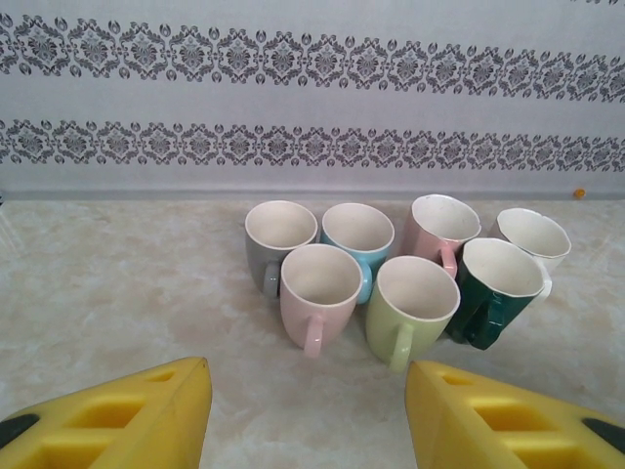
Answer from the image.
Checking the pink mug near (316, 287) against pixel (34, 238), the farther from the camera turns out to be pixel (34, 238).
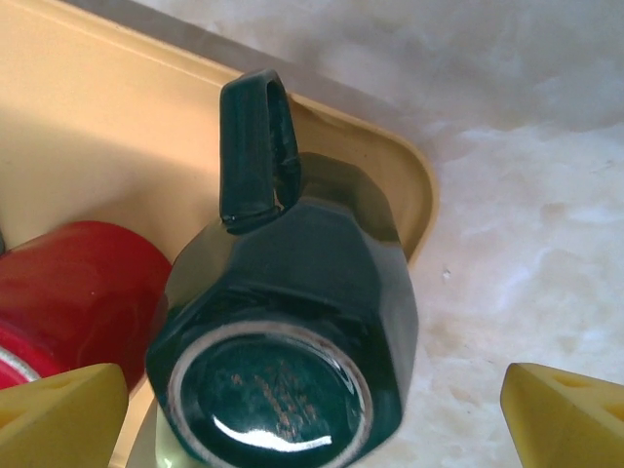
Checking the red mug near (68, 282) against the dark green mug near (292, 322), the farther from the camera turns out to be the red mug.
